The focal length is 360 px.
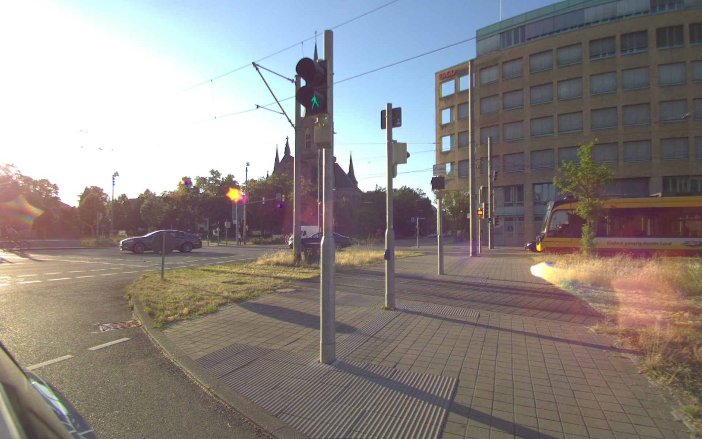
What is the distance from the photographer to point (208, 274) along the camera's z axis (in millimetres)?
11249

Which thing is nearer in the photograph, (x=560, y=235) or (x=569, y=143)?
(x=560, y=235)

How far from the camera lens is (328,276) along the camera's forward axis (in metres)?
10.9

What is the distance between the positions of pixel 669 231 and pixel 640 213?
8.93ft

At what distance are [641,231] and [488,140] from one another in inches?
1015

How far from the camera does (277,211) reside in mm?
79676

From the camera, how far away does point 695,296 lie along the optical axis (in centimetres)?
731

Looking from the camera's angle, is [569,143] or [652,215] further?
[569,143]

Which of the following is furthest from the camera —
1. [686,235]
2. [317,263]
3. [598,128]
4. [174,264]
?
[598,128]

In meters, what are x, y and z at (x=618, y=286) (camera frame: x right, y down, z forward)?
(6.34, 1.55, 8.49)

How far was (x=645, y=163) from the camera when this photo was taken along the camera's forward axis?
115 feet

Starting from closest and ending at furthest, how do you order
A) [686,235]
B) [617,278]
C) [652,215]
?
[617,278] → [686,235] → [652,215]

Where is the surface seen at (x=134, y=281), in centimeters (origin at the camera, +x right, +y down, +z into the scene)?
(-566, 165, 978)

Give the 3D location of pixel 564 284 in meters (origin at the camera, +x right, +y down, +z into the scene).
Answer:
(5.16, 1.52, 8.59)

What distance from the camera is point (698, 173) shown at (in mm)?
34046

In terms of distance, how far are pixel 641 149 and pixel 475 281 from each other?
37.2m

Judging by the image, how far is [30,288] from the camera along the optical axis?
860 cm

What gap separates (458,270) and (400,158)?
6457 mm

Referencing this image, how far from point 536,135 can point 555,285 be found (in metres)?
36.4

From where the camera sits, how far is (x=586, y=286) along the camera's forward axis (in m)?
8.29

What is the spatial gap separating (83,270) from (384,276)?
10.7 m

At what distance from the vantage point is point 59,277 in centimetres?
1066

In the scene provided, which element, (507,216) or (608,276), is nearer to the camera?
(608,276)
